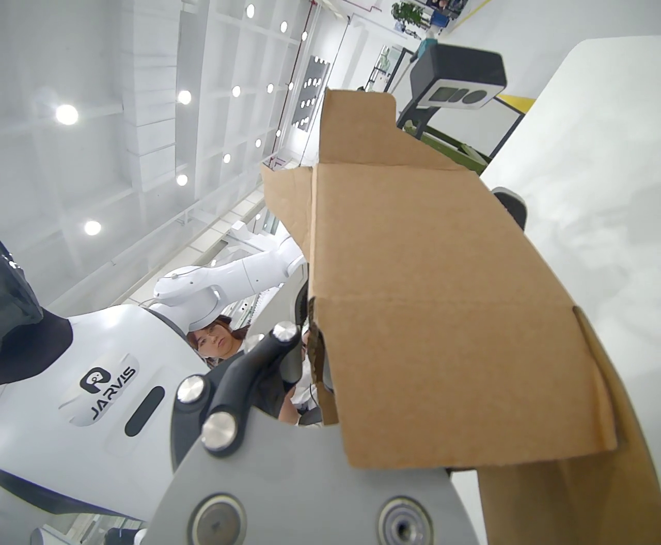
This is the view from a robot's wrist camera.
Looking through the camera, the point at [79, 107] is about 9.9 ft away.
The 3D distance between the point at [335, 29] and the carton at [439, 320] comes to 23.6 ft.
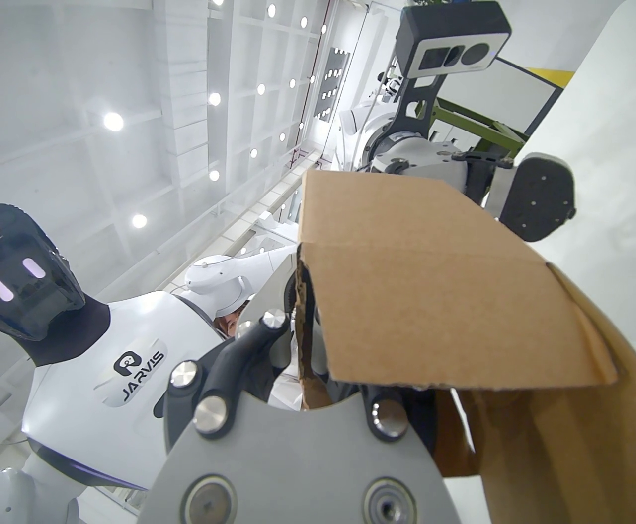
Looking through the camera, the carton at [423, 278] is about 0.2 ft away.
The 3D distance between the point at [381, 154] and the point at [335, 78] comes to 22.4 ft.
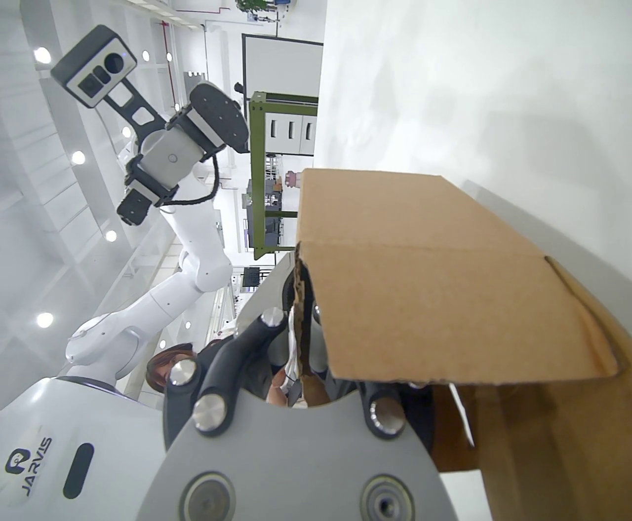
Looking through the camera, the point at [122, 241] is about 15.1 ft away.
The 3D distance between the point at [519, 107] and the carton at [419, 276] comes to 0.3 ft.
